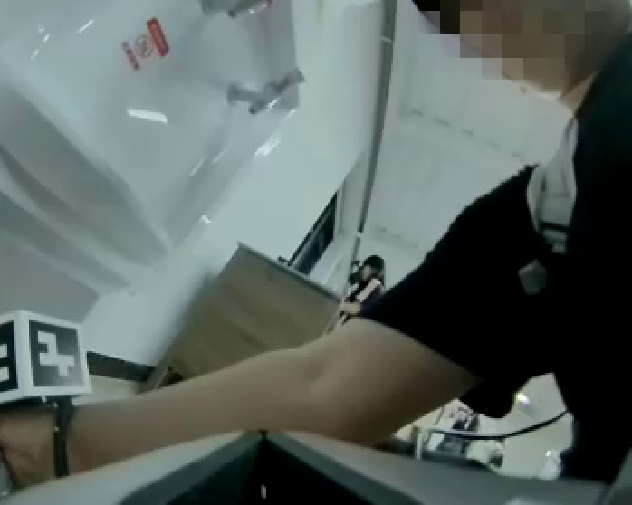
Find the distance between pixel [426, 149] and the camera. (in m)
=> 2.661 m.
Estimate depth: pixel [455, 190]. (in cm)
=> 284.4 cm.
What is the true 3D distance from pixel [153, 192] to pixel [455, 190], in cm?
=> 312.3 cm.
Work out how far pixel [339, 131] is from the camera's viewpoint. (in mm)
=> 1854 mm.
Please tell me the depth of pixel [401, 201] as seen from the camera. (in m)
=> 3.405 m.
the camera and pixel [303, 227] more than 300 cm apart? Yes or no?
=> No.
